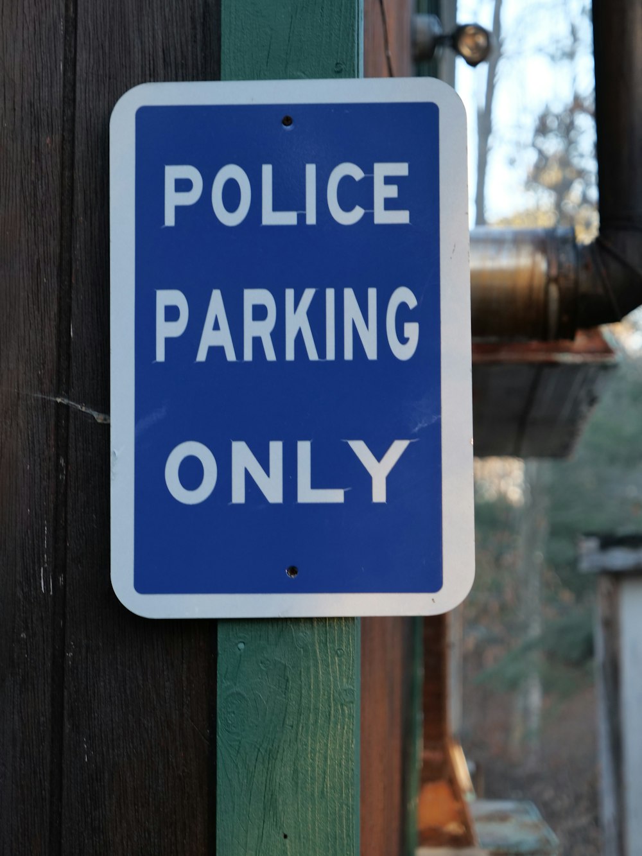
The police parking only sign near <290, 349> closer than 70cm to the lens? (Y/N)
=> N.
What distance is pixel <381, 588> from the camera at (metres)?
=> 1.310
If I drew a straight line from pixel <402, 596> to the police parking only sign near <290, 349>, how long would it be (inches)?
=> 9.2
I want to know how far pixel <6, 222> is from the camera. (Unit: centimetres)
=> 139.9
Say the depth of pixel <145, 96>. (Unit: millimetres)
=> 1367
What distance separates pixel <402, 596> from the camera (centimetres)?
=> 130.8
